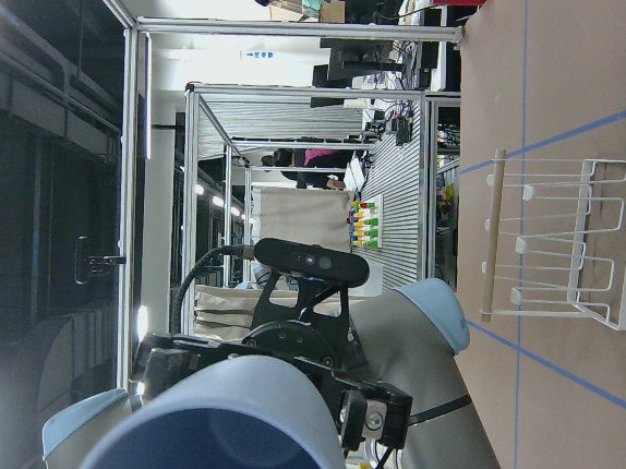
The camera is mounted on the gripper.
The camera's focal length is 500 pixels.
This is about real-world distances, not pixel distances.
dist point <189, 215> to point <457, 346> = 5 ft.
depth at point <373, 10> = 7 ft.
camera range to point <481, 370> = 4 ft.
